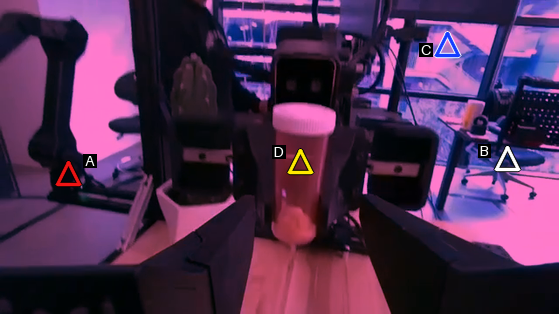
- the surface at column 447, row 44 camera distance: 10 ft
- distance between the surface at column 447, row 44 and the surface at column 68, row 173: 12 ft
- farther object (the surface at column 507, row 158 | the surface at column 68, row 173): The surface at column 507, row 158
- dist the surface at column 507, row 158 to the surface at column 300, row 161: 11 ft
